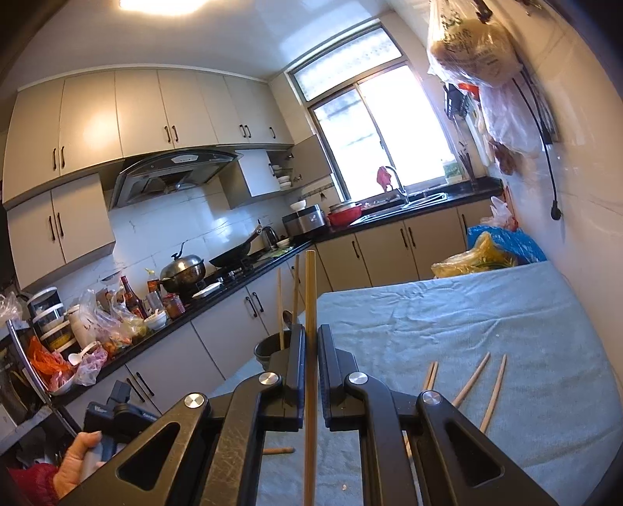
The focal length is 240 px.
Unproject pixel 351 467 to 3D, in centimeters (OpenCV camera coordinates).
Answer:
(5.2, 23.0, 20.3)

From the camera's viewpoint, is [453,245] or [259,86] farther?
[259,86]

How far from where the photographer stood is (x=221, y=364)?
1107mm

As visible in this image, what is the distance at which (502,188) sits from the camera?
38.16 inches

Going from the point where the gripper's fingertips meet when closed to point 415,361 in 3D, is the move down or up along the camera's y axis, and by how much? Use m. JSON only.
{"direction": "down", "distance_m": 0.112}

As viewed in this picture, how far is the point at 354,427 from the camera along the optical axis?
0.064 m

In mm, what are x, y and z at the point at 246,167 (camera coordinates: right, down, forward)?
(-483, -822, 1769)

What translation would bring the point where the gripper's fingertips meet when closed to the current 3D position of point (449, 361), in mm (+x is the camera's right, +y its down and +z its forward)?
(219, 105, 170)

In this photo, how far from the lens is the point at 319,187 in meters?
2.265

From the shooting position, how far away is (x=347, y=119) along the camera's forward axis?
196.1cm

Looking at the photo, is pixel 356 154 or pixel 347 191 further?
pixel 347 191

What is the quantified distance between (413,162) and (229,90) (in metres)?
1.749

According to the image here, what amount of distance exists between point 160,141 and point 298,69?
1.774 meters

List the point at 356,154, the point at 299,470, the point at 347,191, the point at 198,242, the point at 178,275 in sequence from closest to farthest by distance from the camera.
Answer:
the point at 299,470, the point at 178,275, the point at 198,242, the point at 356,154, the point at 347,191

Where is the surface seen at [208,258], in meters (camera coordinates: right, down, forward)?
(-0.749, -0.082, 1.733)

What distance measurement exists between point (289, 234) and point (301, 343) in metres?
1.889

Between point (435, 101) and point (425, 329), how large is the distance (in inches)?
76.19

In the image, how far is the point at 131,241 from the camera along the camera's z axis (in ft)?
4.143

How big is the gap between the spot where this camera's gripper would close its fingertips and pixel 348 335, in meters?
0.396

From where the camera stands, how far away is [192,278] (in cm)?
125.5

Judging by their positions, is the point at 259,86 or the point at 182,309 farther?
the point at 259,86

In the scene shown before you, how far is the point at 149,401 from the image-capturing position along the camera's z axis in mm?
767

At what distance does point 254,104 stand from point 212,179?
852 mm

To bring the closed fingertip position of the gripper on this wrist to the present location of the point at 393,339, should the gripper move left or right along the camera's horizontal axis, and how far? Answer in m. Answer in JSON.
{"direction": "right", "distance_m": 0.164}

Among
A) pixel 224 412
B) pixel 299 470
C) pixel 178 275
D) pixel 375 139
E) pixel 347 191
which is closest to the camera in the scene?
pixel 224 412

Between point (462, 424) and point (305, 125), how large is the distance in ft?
8.214

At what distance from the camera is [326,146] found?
84.27 inches
